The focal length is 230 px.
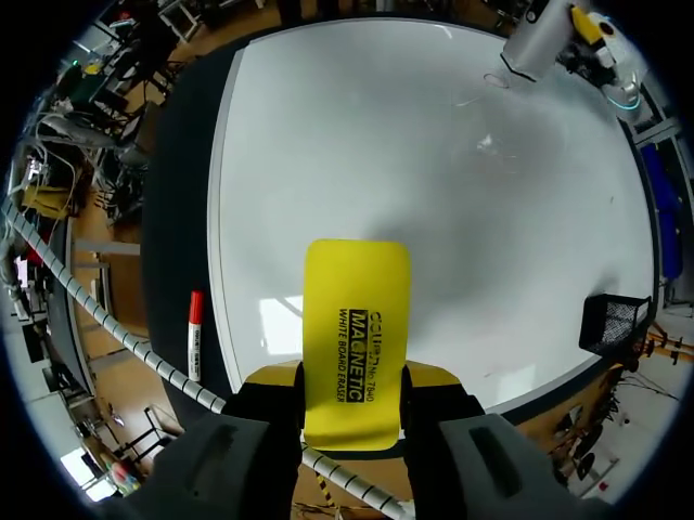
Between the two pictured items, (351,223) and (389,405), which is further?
(351,223)

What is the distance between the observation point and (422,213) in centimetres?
19.6

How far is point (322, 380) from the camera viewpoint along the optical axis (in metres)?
0.088

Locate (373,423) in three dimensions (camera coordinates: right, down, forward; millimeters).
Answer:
(10, 72, 86)

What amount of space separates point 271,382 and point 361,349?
40 millimetres

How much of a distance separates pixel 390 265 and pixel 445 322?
0.129 m

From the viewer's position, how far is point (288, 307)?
20.3 cm

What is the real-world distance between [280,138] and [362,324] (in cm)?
21.0

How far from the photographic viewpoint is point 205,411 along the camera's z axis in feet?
0.714

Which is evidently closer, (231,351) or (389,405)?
(389,405)

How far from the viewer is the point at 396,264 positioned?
98 millimetres

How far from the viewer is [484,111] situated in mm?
191

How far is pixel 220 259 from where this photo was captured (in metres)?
0.208

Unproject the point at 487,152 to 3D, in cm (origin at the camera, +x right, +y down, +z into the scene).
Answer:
(14.4, -12.1, 19.1)

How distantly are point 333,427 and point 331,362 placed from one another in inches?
1.33

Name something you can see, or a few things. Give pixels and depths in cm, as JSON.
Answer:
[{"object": "eraser", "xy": [357, 341], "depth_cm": 9.2}]

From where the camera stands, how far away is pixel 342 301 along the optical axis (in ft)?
0.309
